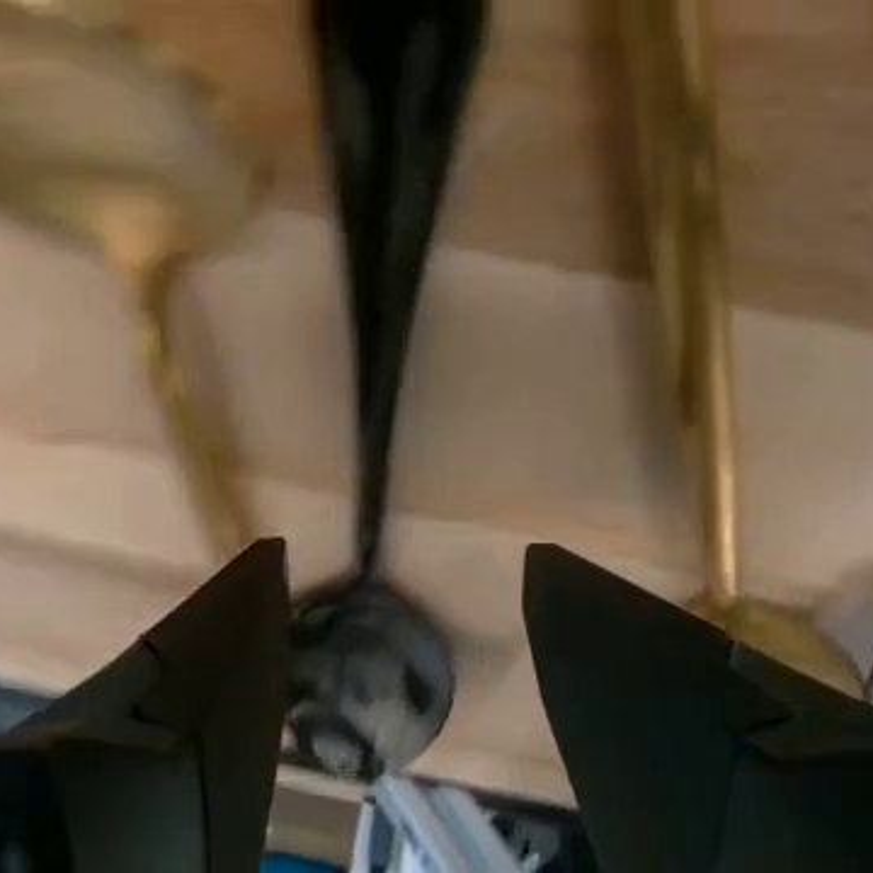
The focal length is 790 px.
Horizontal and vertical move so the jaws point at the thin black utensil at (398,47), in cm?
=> left: 0.6 cm / up: 6.4 cm
